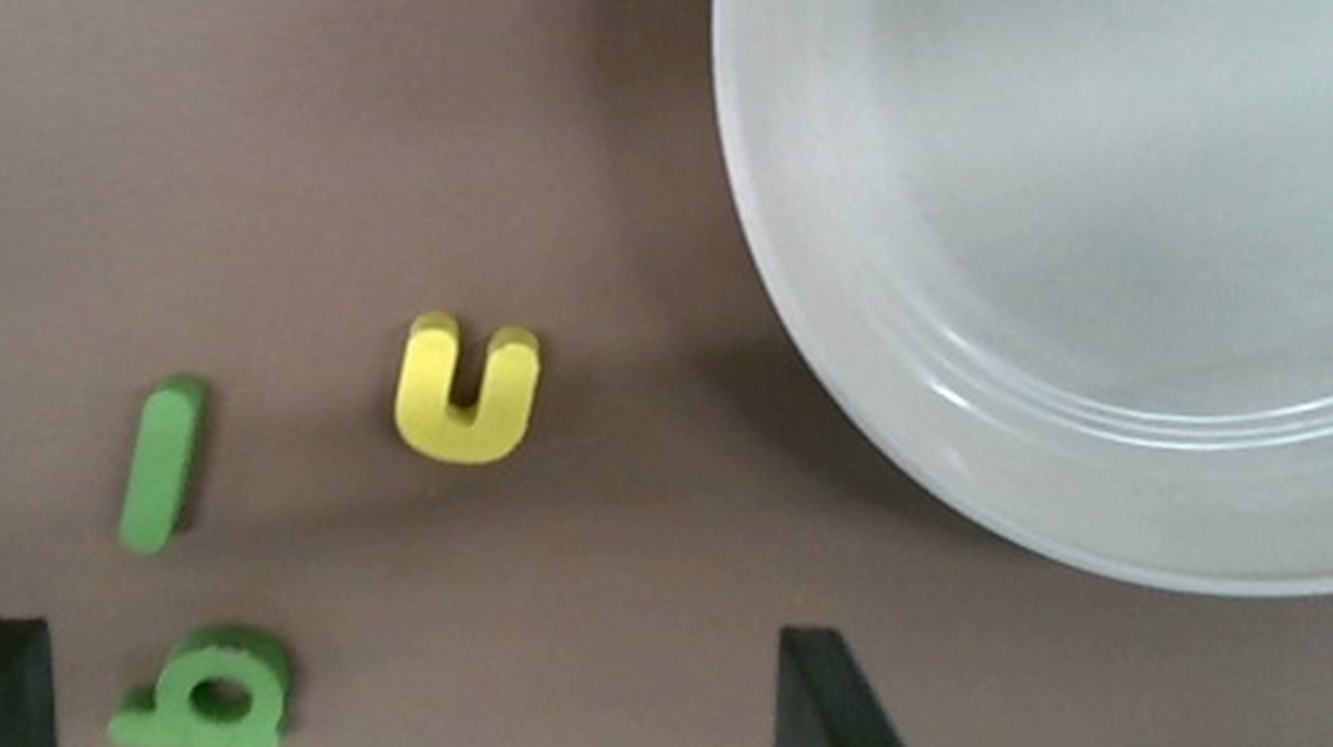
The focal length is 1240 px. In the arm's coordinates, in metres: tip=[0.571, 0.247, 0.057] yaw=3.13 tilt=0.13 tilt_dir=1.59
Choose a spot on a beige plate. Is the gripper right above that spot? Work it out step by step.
Beige plate: at (1137, 49)
Where the gripper would land: (441, 469)
Gap right in the picture ≈ 0.115 m
Gap up in the picture ≈ 0.074 m
Picture right, in the arm's axes = (cos(yaw), sin(yaw)) = (cos(3.13), sin(3.13)) = (-1.000, 0.012)
Picture up, in the arm's axes = (-sin(yaw), cos(yaw)) = (-0.012, -1.000)
Move = gap right × picture right + gap up × picture up = 0.115 × (-1.000, 0.012) + 0.074 × (-0.012, -1.000) = (-0.116, -0.073) m
Target = tip + move = (0.571, 0.247) + (-0.116, -0.073) = (0.455, 0.174) m
Length of the move = √((-0.116)² + (-0.073)²) = 0.137 m
Lined up (within 0.02 m)? 0.137 ≥ 0.02, so no
